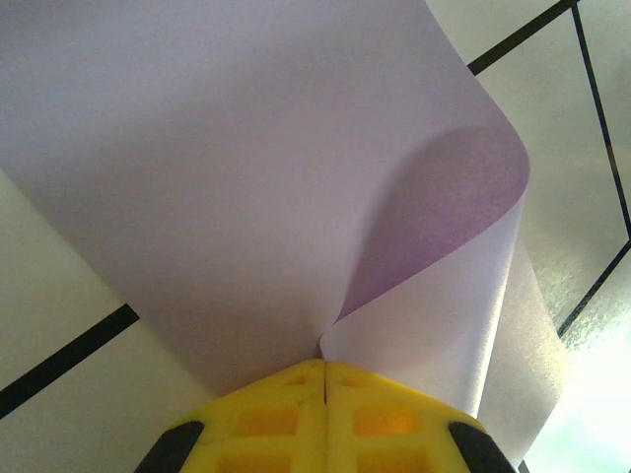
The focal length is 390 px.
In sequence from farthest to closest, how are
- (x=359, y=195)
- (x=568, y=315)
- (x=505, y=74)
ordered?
1. (x=568, y=315)
2. (x=505, y=74)
3. (x=359, y=195)

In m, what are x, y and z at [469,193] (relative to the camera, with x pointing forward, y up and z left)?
(0.113, 0.013, -0.045)

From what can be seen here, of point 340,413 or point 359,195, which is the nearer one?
point 340,413

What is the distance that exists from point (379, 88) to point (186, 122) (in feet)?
0.157

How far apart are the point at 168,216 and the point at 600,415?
0.191 m

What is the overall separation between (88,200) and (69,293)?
17mm

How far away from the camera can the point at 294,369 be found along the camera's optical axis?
85 millimetres

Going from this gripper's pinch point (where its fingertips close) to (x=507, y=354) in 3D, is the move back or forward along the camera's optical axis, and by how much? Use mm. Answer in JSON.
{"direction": "forward", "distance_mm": 34}

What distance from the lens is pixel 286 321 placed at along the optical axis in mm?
89

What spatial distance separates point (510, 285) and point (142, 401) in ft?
0.361

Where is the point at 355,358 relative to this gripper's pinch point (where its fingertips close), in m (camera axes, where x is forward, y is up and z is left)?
(0.002, 0.005, -0.009)

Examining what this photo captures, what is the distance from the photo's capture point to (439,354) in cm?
10.9

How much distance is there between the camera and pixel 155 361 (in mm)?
76

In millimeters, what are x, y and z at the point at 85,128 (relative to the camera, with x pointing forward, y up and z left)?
(67, 19, 40)

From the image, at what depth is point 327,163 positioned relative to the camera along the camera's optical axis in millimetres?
91

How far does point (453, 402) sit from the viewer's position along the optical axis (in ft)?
0.374

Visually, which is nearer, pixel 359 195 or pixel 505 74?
pixel 359 195

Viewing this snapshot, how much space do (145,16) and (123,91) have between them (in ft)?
0.047

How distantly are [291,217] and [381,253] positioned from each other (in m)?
0.026

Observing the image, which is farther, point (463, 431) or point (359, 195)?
point (359, 195)

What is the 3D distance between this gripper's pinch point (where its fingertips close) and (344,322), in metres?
0.015

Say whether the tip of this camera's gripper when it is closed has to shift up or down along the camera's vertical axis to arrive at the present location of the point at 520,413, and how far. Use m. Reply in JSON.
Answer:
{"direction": "down", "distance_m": 0.026}

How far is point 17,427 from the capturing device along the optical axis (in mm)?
66

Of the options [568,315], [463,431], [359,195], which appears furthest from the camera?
[568,315]

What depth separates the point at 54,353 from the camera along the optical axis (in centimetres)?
6.8

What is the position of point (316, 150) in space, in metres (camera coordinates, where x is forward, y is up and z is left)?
(0.089, 0.020, -0.001)

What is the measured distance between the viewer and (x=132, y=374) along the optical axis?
2.92 inches
